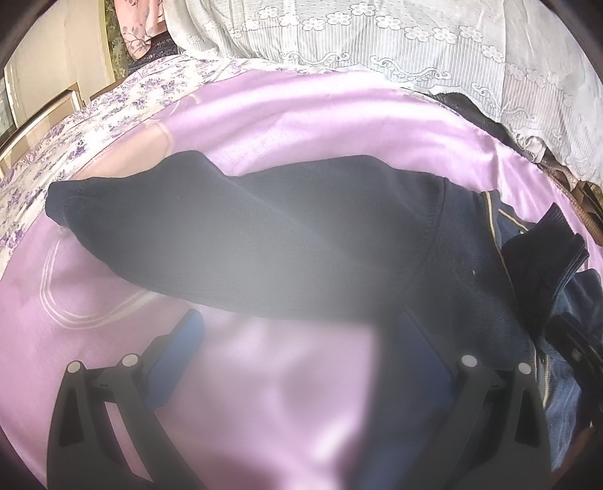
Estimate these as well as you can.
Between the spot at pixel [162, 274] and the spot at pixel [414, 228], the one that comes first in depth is the spot at pixel [162, 274].
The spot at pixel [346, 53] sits three hundred sixty-four millimetres from the camera.
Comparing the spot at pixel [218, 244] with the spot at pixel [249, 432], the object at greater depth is the spot at pixel [218, 244].
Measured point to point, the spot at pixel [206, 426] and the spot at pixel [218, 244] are ninety-one millimetres apart.
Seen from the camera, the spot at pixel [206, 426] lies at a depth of seventy-two millimetres.
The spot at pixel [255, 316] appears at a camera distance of one hundred four millimetres.
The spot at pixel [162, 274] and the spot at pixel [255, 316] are fifty-seven millimetres apart.
